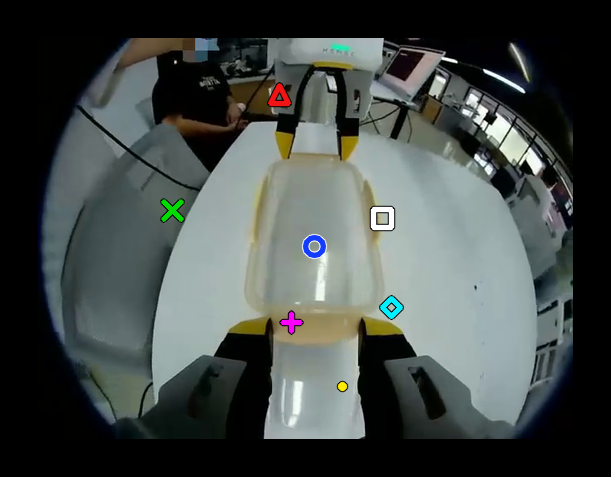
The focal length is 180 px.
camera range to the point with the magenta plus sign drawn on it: 11.6 cm
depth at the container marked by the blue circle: 21.2 cm
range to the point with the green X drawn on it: 26.1 cm
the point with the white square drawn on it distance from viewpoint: 30.2 cm
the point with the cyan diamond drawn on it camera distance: 22.5 cm
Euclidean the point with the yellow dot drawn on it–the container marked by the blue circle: 18.9 cm
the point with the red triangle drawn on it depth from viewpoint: 12.4 cm
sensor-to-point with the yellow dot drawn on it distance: 16.8 cm
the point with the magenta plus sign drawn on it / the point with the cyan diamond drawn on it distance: 17.3 cm
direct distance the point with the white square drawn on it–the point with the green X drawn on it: 40.1 cm
